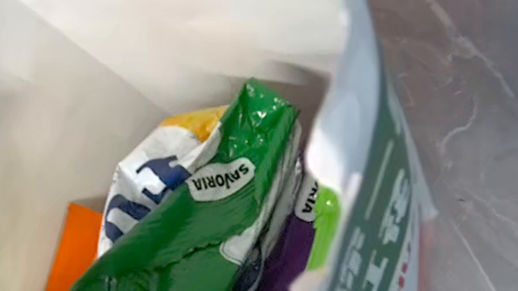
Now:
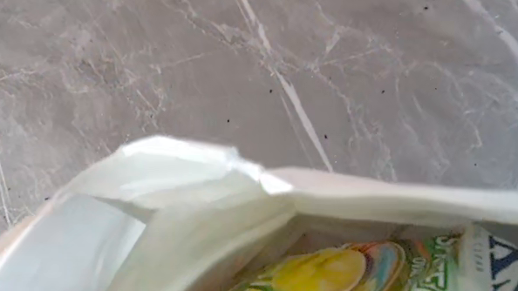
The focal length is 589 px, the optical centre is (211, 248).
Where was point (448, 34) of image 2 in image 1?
[385, 7]
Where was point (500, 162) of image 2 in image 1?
[429, 119]
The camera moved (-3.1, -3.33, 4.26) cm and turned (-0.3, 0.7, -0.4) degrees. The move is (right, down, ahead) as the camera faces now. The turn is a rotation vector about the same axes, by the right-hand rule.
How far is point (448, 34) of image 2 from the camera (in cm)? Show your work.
Same point in image 1: (385, 7)
Lens distortion: small, but non-square pixels can throw off triangulation
Estimated depth ≈ 36.8 cm
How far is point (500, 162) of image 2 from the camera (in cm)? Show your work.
Same point in image 1: (429, 119)
Lens distortion: small, but non-square pixels can throw off triangulation
Estimated depth ≈ 34.4 cm
